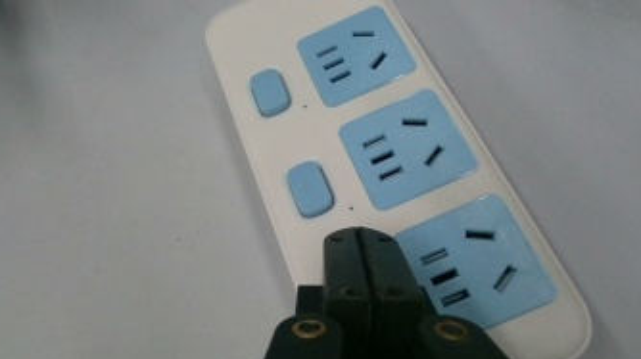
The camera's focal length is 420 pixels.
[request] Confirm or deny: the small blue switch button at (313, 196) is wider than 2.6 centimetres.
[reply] nope
